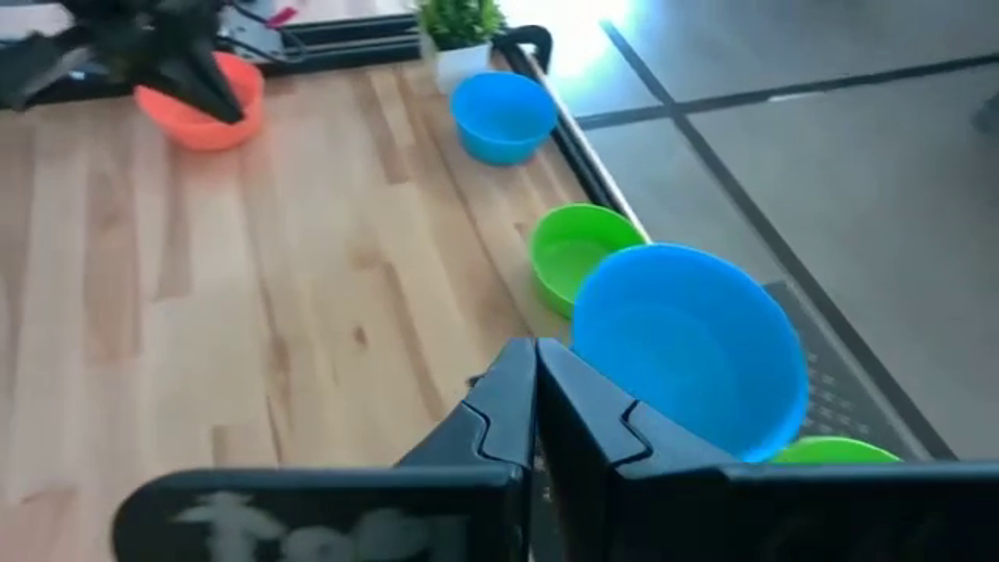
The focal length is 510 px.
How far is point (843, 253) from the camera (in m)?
1.76
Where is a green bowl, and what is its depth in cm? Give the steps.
Pixel: (814, 450)
Edges: (782, 450), (884, 450)
Size in the image = 884 - 782 = 102 px
True size ~ 5.0 cm
Depth = focal length * true size / size in the image = 510 * 5.0 / 102 = 25.0 cm
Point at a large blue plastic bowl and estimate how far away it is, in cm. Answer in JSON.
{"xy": [684, 334], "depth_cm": 30.2}
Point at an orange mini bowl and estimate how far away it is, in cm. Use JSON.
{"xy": [199, 131], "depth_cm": 51.5}
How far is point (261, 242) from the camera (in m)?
0.49
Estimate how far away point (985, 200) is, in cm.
199.4
